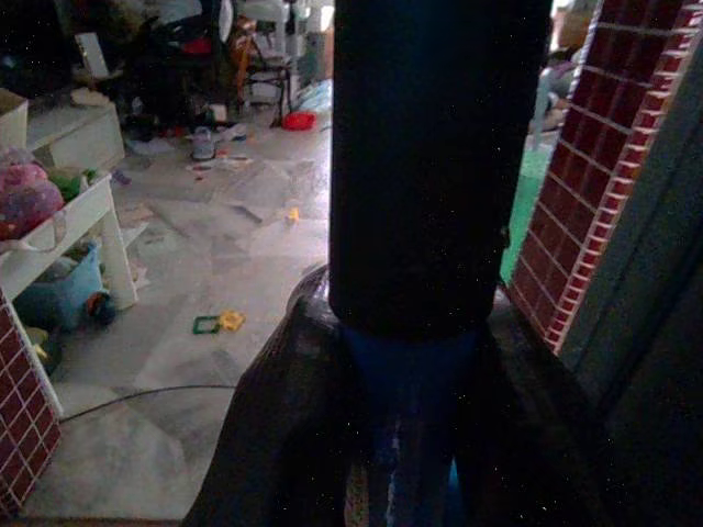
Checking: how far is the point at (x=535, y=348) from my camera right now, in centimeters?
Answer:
The depth is 6.5 cm.
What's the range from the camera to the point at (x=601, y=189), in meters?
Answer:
Looks like 0.543 m.
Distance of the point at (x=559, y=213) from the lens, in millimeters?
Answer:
Close to 633 mm.
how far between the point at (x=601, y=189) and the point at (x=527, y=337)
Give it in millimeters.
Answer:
559 mm
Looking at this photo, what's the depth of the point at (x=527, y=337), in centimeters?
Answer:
Around 6.7 cm.
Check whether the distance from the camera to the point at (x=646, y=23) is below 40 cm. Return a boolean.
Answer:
false
